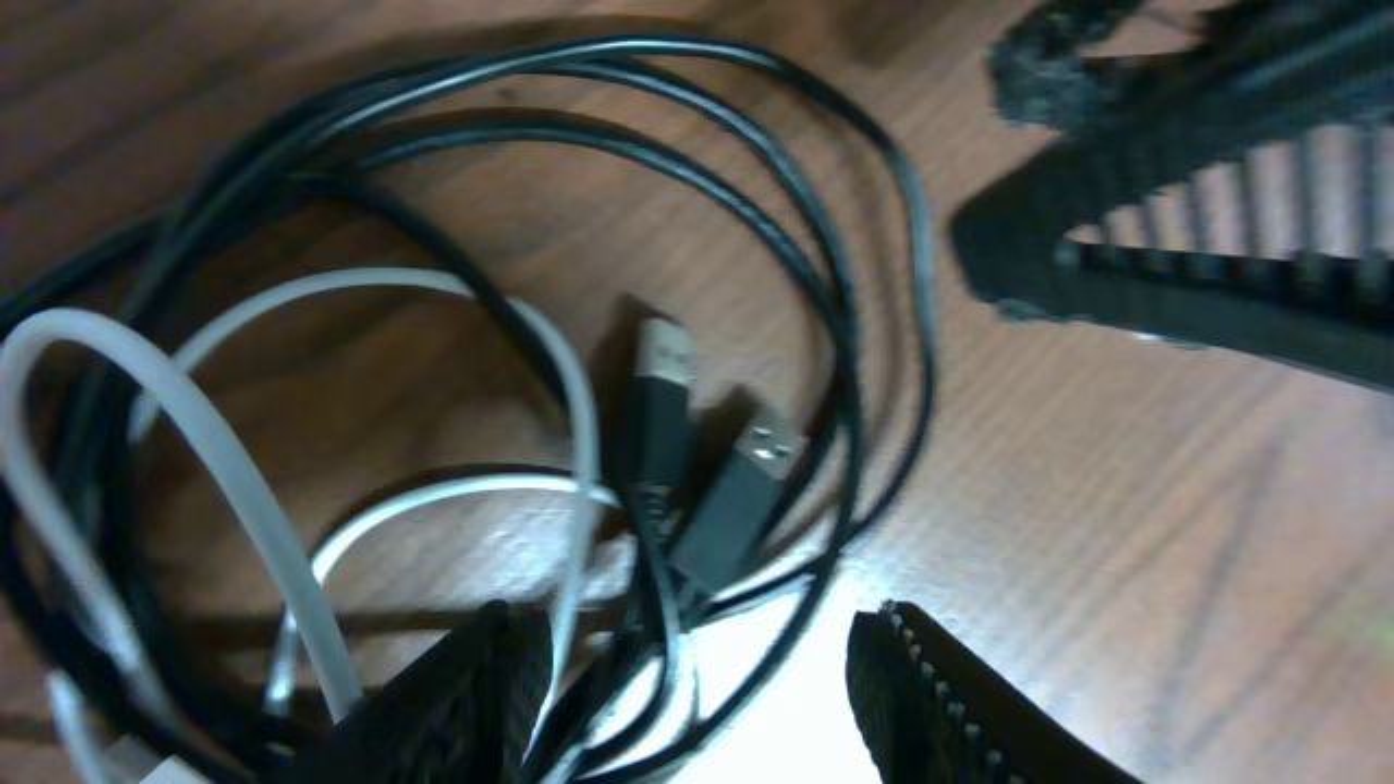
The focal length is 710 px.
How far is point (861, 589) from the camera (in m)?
0.17
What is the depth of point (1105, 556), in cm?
19.8
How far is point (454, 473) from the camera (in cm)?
14.0
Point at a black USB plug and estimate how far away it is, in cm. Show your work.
Location: (724, 532)
Edge pixels: (684, 602), (787, 422)
Apparent span = √((787 − 684)² + (602 − 422)²) = 207 px
True span ≈ 4.4 cm
Depth = focal length × true span / apparent span = 710 × 4.4 / 207 = 15.1 cm
